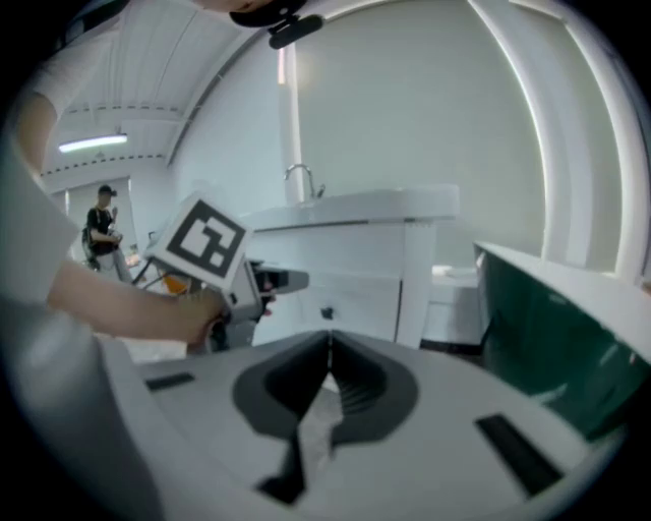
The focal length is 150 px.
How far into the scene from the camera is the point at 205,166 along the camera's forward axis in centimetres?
139.9

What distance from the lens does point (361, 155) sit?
76.2 cm

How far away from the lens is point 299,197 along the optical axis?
101.4 cm

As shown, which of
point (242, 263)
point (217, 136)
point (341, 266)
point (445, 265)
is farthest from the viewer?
point (217, 136)

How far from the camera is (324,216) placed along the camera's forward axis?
27.8 centimetres

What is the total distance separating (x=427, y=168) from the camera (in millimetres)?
621

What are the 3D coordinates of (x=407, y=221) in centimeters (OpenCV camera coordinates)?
(12.7, -5.8, 22.3)

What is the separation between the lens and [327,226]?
0.29 metres

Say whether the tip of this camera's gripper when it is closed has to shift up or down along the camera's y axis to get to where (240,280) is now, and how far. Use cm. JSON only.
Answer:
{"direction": "up", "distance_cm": 3.4}

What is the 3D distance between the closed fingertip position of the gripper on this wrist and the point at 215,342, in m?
0.11

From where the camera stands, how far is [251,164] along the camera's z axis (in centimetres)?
99.3

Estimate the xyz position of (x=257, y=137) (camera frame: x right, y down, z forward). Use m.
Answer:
(-0.508, -0.882, 0.901)

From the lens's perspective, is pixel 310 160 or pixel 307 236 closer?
pixel 307 236

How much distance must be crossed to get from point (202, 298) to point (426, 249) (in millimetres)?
292

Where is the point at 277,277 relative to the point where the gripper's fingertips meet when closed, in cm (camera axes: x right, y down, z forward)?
(-5.0, -3.1, 6.3)

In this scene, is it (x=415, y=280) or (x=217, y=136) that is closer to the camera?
(x=415, y=280)

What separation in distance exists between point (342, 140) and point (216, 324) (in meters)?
1.03

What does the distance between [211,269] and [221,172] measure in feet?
5.66

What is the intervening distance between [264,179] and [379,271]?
3.422 ft

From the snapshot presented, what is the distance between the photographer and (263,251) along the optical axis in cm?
40.5

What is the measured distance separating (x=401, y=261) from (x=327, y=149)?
0.92 meters

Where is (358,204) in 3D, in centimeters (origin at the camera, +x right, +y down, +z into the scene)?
(5.2, -8.9, 24.4)

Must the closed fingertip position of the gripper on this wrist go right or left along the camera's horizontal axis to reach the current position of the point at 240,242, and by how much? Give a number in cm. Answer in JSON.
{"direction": "left", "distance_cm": 7.0}

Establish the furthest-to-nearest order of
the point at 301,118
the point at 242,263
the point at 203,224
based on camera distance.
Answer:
1. the point at 301,118
2. the point at 242,263
3. the point at 203,224

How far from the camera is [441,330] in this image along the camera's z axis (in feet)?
2.17

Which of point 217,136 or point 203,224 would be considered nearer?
point 203,224

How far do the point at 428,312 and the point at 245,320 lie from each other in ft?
2.80
